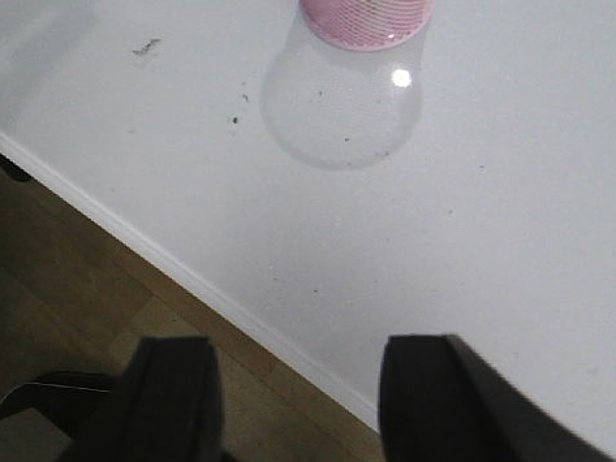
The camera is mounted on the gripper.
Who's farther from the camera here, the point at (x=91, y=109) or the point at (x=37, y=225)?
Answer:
the point at (x=37, y=225)
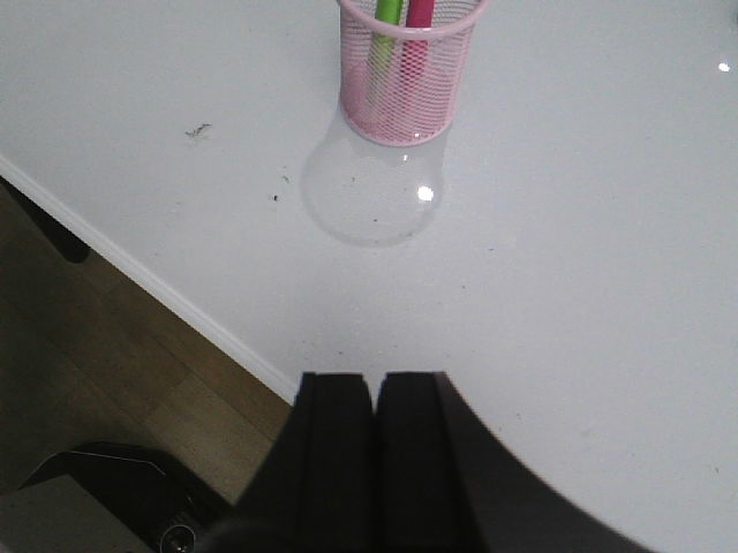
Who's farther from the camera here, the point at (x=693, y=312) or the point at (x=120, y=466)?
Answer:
the point at (x=120, y=466)
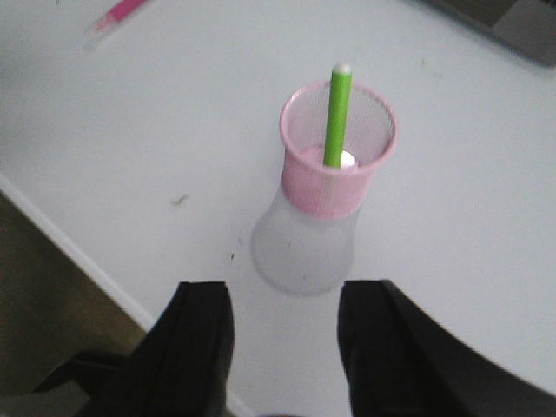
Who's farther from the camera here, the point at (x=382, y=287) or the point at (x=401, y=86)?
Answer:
the point at (x=401, y=86)
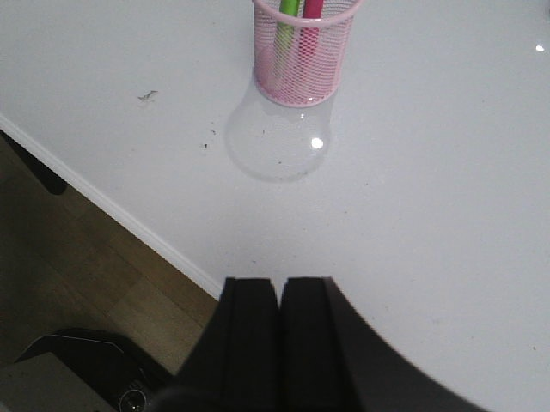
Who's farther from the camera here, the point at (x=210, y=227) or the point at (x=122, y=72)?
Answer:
the point at (x=122, y=72)
